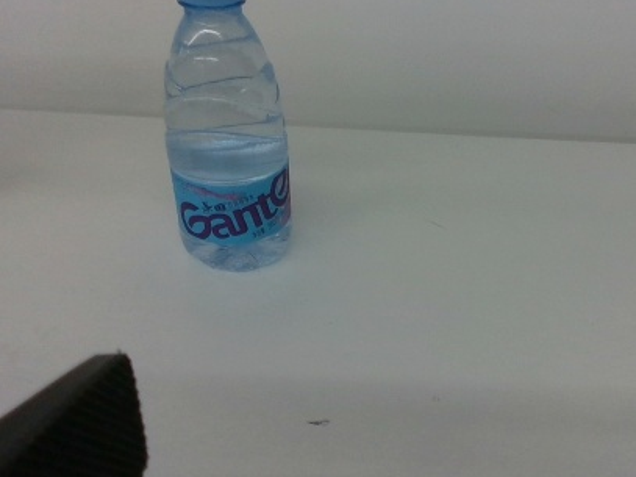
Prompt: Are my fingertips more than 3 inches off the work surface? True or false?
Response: True

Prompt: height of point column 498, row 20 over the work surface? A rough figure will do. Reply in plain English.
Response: Measured up from the work surface, point column 498, row 20 is at 3 inches.

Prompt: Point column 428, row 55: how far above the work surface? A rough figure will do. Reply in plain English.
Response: Point column 428, row 55 is 2 inches above the work surface.

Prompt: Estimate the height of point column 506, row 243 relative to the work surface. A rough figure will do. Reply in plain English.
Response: Relative to the work surface, the height of point column 506, row 243 is 0 inches.

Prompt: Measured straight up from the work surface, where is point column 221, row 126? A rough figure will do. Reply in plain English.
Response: Measured up from the work surface, point column 221, row 126 is at 4 inches.

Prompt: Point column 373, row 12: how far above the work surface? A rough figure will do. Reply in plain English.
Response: Point column 373, row 12 is 3 inches above the work surface.

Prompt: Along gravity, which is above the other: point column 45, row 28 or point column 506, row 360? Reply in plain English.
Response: Of point column 45, row 28 and point column 506, row 360, point column 45, row 28 is higher.

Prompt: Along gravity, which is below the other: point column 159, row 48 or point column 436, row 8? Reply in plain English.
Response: Of point column 159, row 48 and point column 436, row 8, point column 159, row 48 is lower.

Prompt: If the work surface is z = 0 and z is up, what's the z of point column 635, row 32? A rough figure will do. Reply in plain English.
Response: Relative to the work surface, the height of point column 635, row 32 is 3 inches.

